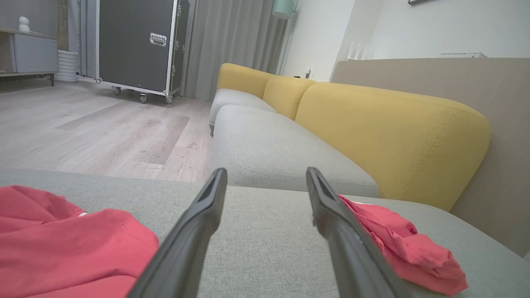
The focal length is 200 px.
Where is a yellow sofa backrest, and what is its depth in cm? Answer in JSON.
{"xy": [413, 137], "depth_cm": 68.4}
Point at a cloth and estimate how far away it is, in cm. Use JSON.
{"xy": [74, 255], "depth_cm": 16.5}
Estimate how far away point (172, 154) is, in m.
1.240
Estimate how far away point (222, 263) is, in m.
0.212
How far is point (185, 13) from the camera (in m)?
2.379
